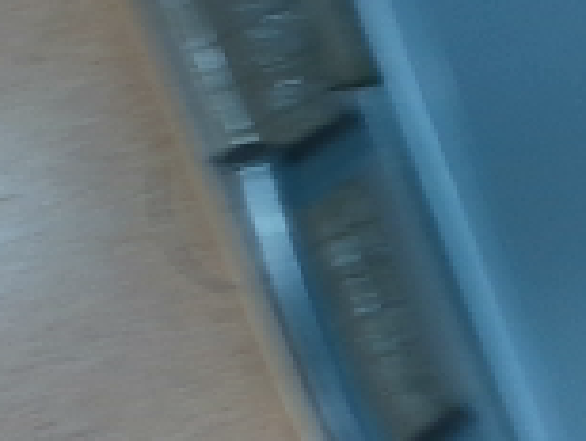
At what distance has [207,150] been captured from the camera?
0.481 m

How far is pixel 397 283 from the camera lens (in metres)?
0.349

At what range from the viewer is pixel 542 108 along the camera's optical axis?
1.084 feet

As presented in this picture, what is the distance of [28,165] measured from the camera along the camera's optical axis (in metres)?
0.537

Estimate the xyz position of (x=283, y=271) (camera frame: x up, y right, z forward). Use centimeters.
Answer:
(-1.4, -0.3, 31.2)

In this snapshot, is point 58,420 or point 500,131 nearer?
point 500,131

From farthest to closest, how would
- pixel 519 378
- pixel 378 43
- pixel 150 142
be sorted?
pixel 150 142, pixel 519 378, pixel 378 43

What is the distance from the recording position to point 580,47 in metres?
0.329

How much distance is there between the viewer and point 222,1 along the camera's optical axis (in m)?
0.459

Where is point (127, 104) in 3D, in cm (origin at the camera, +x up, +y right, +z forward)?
(5.5, -7.8, 54.4)

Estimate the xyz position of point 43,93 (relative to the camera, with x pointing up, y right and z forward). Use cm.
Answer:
(5.9, -11.5, 53.1)

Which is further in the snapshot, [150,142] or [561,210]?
[150,142]

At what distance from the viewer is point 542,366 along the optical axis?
35.3cm

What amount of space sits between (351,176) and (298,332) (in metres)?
0.048

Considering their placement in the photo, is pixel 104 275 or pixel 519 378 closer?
pixel 519 378

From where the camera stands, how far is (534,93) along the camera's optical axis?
328mm

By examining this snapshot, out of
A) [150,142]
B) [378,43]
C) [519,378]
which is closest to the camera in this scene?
[378,43]

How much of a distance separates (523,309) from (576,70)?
71 millimetres

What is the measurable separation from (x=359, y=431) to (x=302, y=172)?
0.245 ft

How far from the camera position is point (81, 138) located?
541 mm

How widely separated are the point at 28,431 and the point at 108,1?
0.212 m

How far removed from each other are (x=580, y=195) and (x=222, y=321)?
27.7 centimetres

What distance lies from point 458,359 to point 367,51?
0.101 m
